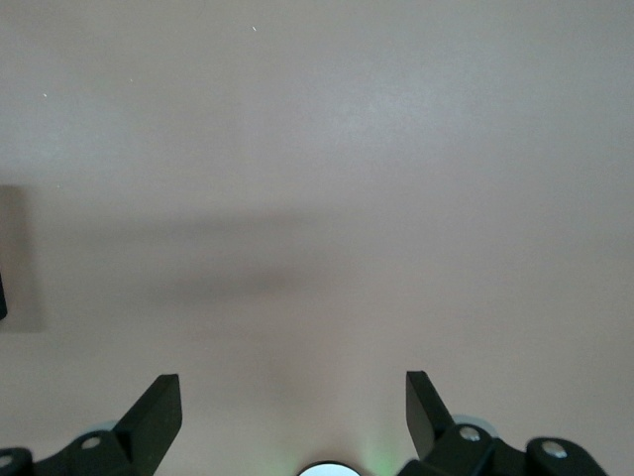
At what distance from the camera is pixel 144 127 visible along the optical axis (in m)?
0.59

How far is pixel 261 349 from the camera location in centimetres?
66.3

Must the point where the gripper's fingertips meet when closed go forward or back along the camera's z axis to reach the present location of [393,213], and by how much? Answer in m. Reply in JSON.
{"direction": "forward", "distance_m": 0.439}

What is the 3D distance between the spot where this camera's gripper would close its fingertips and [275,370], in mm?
538

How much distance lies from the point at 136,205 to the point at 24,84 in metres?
0.24

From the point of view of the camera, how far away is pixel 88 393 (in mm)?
695

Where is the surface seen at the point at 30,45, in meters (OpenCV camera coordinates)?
(-0.430, -0.289, 0.566)

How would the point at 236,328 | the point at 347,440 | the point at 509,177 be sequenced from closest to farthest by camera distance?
the point at 509,177
the point at 236,328
the point at 347,440

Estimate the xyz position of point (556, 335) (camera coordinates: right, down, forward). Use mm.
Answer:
(397, 161, 638)

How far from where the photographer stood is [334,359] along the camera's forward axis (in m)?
0.66

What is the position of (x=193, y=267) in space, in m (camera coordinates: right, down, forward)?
(-0.208, 0.046, 0.634)

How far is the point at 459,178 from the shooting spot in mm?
588

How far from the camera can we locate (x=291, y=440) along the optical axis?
0.70 metres

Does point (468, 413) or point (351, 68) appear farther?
point (468, 413)

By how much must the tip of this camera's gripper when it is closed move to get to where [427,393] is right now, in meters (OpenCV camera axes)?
(0.047, -0.008, -0.035)

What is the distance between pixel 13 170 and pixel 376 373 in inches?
26.98

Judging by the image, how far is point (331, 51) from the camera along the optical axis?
1.819 feet

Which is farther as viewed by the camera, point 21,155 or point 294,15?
point 21,155

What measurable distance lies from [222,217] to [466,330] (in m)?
0.44

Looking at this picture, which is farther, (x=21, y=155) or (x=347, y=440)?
(x=347, y=440)

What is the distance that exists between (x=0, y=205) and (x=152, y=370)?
0.37 metres

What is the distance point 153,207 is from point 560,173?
2.094 feet

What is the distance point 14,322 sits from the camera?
66.8 centimetres

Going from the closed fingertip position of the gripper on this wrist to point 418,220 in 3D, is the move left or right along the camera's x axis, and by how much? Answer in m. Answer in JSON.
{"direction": "right", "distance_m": 0.167}

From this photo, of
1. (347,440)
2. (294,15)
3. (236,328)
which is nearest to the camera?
(294,15)

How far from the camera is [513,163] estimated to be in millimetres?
580

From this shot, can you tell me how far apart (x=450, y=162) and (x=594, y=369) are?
1.442 feet
